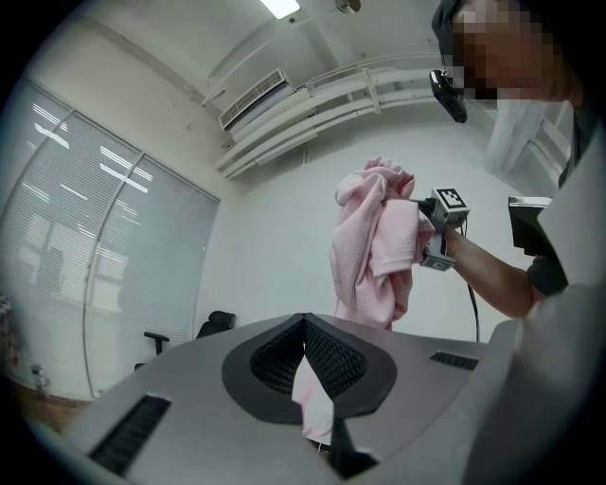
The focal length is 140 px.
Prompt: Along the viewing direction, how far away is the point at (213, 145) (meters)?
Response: 1.61 m

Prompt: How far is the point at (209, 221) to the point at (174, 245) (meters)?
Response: 0.52 m

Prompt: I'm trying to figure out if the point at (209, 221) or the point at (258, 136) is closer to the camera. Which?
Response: the point at (258, 136)

